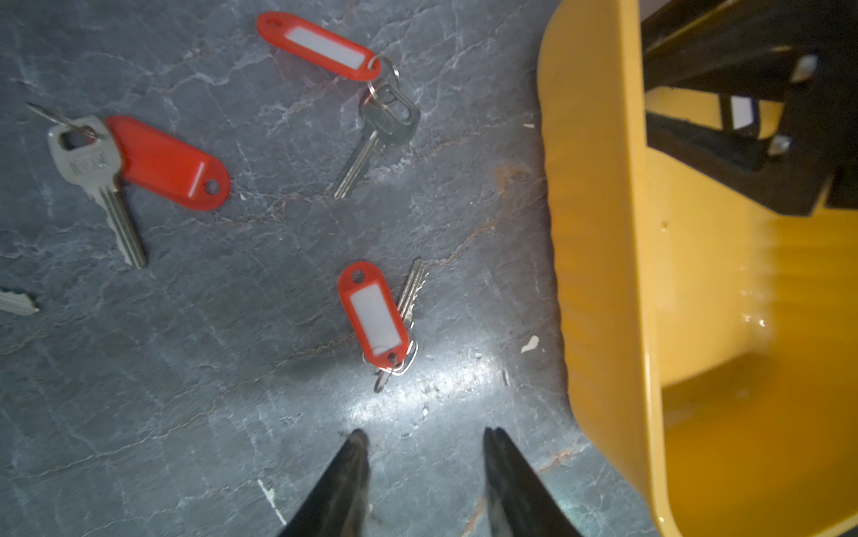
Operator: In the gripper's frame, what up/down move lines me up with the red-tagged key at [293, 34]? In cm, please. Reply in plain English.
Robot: In the end effector's frame, the vertical correction needed to align with the red-tagged key at [293, 34] is 11.2 centimeters up.
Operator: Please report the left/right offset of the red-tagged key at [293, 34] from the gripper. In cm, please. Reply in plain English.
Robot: Taken left-right from the claw, the red-tagged key at [293, 34] is located 5.2 centimeters to the left.
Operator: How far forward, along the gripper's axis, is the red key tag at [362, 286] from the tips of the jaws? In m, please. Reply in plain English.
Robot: In the gripper's forward direction, the gap from the tips to the red key tag at [362, 286] measures 0.058 meters.
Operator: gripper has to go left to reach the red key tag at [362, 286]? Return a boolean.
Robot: true
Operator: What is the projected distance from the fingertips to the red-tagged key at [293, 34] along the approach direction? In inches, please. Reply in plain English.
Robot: For the fingertips to be even with the red-tagged key at [293, 34], the arm must advance 3.2 inches.
